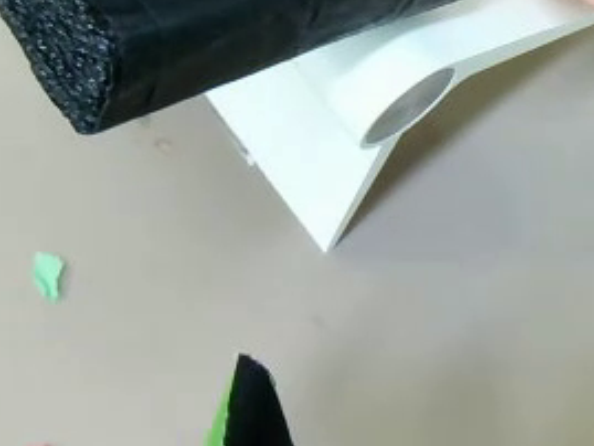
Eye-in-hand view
<question>Guess how far the spot at (x=544, y=444) is from the lens. (Unit: centimeters) Digits only.</question>
<answer>22.6</answer>
<question>How far off is the spot at (x=274, y=157) from whoever took this picture (centimeters)? Digits only.</question>
<answer>24.0</answer>
<question>Depth to the spot at (x=433, y=391), please. (Unit: centimeters) Digits only.</question>
<answer>23.7</answer>
<question>I want the one farther from the camera, the spot at (x=3, y=257) or the spot at (x=290, y=12).</question>
<answer>spot at (x=3, y=257)</answer>
<question>I'm checking: the spot at (x=277, y=54) further than 5.2 centimetres from the camera?</question>
<answer>Yes</answer>
<question>depth from camera for the spot at (x=195, y=23)
(Unit: centimeters) Digits only.</question>
<answer>9.7</answer>
